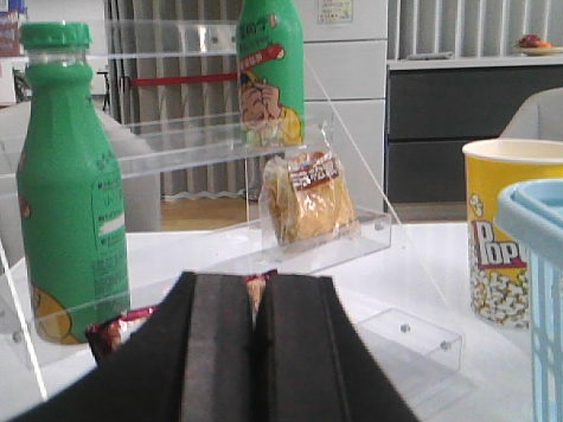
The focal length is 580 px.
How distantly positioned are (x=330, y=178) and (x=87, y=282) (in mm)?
242

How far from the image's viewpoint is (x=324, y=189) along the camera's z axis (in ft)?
1.720

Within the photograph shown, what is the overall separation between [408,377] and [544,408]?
0.141 m

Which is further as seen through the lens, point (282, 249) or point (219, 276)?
point (282, 249)

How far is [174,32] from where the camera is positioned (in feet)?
1.773

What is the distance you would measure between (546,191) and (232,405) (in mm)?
393

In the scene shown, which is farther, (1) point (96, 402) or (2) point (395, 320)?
(2) point (395, 320)

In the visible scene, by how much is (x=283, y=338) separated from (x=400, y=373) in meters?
0.473

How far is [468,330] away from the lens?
0.611 metres

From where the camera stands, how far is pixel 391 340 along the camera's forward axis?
59.1cm

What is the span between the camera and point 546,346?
388mm

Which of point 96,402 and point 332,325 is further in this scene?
point 332,325

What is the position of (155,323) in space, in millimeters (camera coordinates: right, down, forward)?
(-21, 18, 96)

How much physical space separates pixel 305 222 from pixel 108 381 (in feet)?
1.438

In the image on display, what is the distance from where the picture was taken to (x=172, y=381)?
0.080 metres

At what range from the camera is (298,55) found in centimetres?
54.4

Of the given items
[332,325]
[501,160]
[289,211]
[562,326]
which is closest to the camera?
[332,325]

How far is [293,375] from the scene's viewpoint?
8.3 cm

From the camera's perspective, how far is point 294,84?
54.9cm

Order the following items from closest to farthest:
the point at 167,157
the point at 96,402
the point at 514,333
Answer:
the point at 96,402, the point at 167,157, the point at 514,333

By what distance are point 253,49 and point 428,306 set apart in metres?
0.344

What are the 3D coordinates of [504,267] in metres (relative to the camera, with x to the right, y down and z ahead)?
(0.222, 0.056, 0.597)

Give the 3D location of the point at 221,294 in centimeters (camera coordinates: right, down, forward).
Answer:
(-1.1, 1.5, 10.8)
